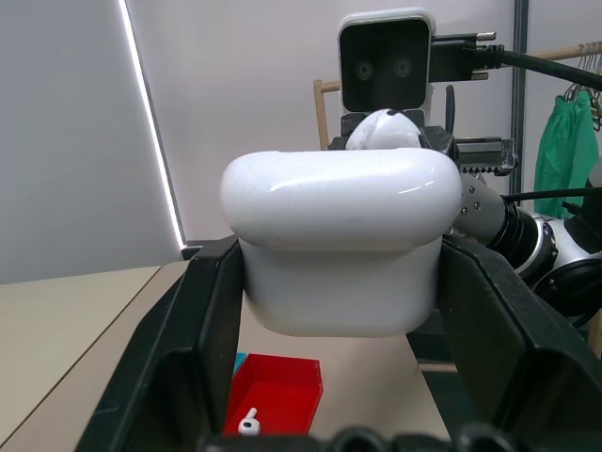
pixel column 542, row 406 / the white case at column 339, row 245 distance (inches) ... 1.8
pixel column 288, row 252 distance from lens (inches) ... 3.5
estimated depth of the white case at column 339, row 245 (inches) ... 3.1
lens-to-pixel column 276, row 154 distance (inches) ... 3.2
pixel column 590, row 181 vs pixel column 507, row 154 farther ... pixel column 590, row 181
camera range to pixel column 542, row 406 (inches) ... 2.4
camera-to-pixel column 430, row 418 distance (inches) ... 11.5
